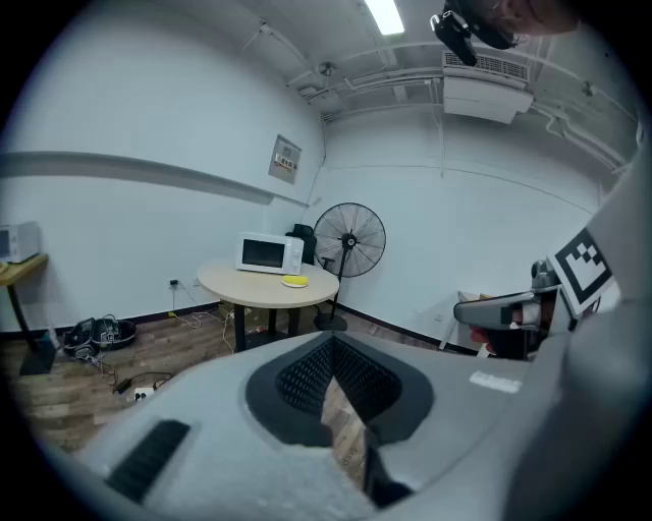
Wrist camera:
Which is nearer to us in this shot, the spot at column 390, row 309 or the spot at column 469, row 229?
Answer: spot at column 469, row 229
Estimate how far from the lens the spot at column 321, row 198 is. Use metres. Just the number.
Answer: 2.36
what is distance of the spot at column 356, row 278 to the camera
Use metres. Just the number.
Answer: 2.10
